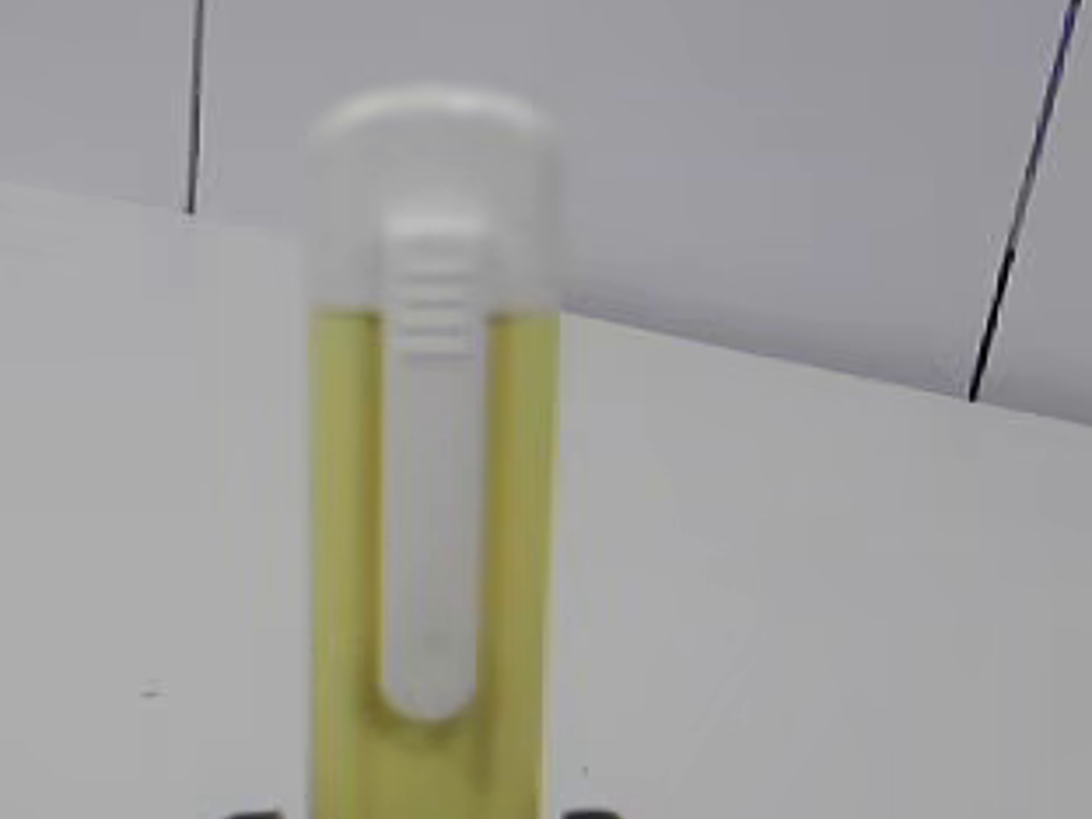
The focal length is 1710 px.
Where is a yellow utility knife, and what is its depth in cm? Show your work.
Pixel: (432, 239)
Edge pixels: (313, 749), (540, 749)
Apparent size = 540 - 313 = 227 px
Actual size ≈ 1.4 cm
Distance from the camera = focal length × actual size / apparent size = 1710 × 1.4 / 227 = 10.5 cm
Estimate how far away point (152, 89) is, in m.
0.889
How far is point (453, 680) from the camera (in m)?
0.104
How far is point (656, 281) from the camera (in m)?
0.832
